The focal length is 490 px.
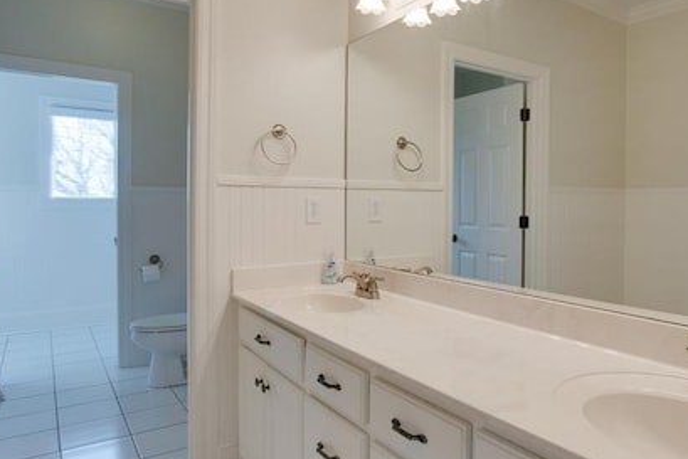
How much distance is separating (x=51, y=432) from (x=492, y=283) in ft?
7.56

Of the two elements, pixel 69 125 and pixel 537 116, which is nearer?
pixel 537 116

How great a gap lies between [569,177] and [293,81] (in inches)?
50.8

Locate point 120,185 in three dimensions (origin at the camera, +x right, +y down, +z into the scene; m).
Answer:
(-1.46, -0.30, 3.53)

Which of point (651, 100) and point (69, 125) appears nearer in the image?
point (651, 100)

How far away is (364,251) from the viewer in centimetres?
228

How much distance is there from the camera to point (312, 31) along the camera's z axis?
7.29 feet

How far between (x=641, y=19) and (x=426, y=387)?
1.08m

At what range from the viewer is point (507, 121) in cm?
162

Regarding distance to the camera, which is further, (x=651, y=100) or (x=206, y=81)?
(x=206, y=81)

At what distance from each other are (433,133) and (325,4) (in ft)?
2.73

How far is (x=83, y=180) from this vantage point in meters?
4.85

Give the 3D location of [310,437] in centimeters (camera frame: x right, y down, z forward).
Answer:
(-9, 61, 149)

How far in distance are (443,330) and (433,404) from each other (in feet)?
1.53

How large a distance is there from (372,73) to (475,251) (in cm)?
98

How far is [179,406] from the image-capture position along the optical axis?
292cm

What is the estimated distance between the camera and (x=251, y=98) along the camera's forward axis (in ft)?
6.87

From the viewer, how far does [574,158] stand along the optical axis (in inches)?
54.3

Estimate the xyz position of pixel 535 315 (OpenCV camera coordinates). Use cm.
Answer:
(58, 26, 141)

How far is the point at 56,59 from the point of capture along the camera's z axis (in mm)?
3330

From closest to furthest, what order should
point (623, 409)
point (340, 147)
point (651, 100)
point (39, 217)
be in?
1. point (623, 409)
2. point (651, 100)
3. point (340, 147)
4. point (39, 217)

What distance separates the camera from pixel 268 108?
84.1 inches

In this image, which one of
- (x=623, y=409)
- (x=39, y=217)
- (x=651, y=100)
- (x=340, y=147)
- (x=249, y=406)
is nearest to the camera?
(x=623, y=409)
